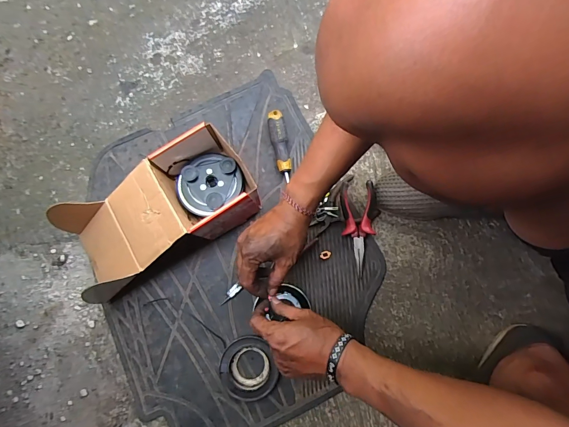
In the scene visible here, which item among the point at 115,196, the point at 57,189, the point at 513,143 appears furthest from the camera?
the point at 57,189

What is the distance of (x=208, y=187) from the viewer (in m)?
0.575

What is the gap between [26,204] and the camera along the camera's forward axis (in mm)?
618

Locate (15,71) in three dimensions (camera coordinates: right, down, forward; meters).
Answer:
(-0.526, -0.277, 0.670)

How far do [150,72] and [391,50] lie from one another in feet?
2.103

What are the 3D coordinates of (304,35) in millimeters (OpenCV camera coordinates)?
(40, -355, 682)

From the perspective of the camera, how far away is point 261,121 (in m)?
0.649

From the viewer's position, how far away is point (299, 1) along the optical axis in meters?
0.698

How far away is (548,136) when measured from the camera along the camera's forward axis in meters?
0.176

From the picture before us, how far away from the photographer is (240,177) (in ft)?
1.933

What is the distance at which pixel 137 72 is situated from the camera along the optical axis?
2.205 feet

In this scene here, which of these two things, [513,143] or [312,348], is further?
[312,348]

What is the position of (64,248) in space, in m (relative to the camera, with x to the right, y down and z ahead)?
(-0.392, 0.063, 0.611)

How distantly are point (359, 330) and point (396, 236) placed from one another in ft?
0.556

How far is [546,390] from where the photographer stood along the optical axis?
431mm

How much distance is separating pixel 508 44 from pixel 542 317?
1.829 feet

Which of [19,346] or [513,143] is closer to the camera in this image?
[513,143]

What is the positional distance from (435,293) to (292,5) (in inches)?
24.23

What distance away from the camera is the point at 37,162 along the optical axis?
63.3 centimetres

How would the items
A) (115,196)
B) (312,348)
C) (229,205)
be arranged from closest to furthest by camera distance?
(312,348) < (229,205) < (115,196)

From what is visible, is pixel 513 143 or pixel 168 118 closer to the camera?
pixel 513 143

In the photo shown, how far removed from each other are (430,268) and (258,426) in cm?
38.1

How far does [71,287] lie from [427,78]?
0.656 meters
